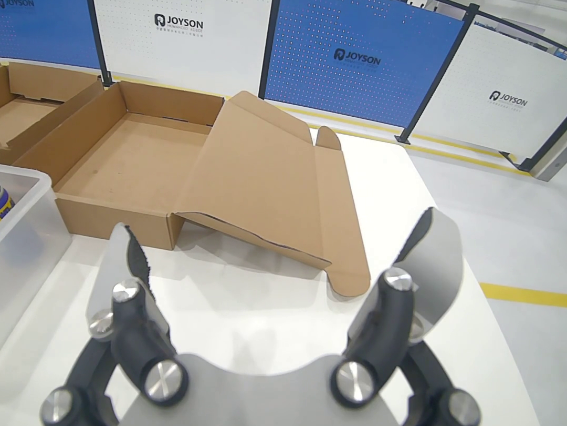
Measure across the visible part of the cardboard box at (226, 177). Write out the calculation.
True size: about 48.1 cm
Edges: (47, 136), (354, 207)
Size in pixels = sqrt((354 - 47)^2 + (207 - 136)^2) = 315 px
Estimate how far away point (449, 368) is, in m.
0.269
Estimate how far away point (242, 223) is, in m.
0.303
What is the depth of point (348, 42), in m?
1.992
